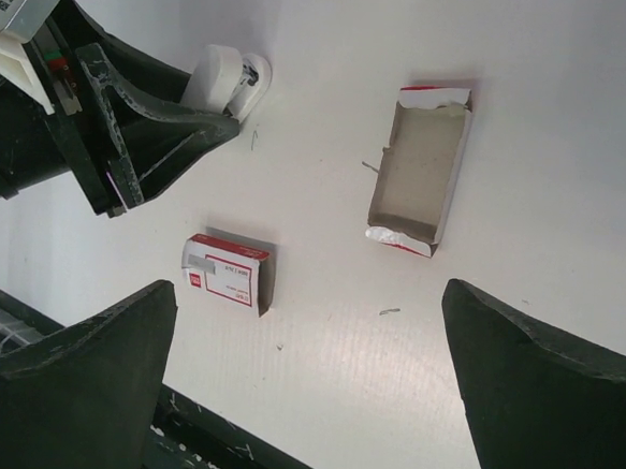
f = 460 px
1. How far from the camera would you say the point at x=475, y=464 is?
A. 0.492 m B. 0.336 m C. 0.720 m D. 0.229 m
D
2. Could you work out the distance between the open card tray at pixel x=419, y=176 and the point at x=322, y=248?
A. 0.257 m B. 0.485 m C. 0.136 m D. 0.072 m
D
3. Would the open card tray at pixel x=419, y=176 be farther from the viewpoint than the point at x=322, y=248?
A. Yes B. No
B
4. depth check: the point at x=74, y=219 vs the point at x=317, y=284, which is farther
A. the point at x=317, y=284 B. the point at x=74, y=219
B
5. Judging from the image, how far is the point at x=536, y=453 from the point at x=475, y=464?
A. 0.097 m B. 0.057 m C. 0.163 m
C
